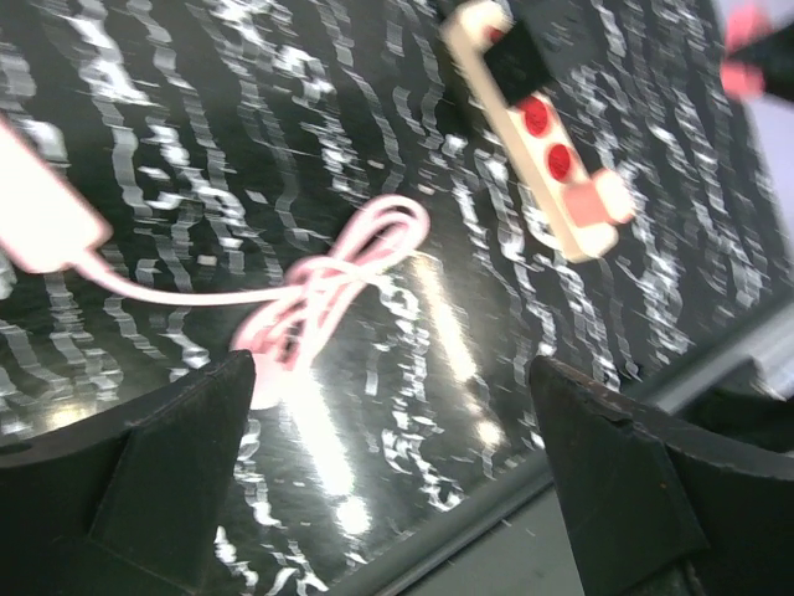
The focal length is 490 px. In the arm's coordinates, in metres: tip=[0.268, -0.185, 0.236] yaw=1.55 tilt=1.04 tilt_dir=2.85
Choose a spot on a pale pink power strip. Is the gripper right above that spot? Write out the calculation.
Pale pink power strip: at (53, 232)
Going straight down, the gripper lands at: (275, 359)
Offset right in the picture ≈ -0.131 m
Offset up in the picture ≈ 0.072 m
Picture right, in the arm's axes = (cos(yaw), sin(yaw)) = (cos(1.55), sin(1.55)) = (0.021, 1.000)
Picture up, in the arm's axes = (-sin(yaw), cos(yaw)) = (-1.000, 0.021)
Move = offset right × picture right + offset up × picture up = -0.131 × (0.021, 1.000) + 0.072 × (-1.000, 0.021) = (-0.075, -0.129) m
New position = tip + move = (0.268, -0.185) + (-0.075, -0.129) = (0.193, -0.314) m
Length of the move = √((-0.075)² + (-0.129)²) = 0.149 m
Lined up (within 0.02 m)? 0.149 ≥ 0.02, so no
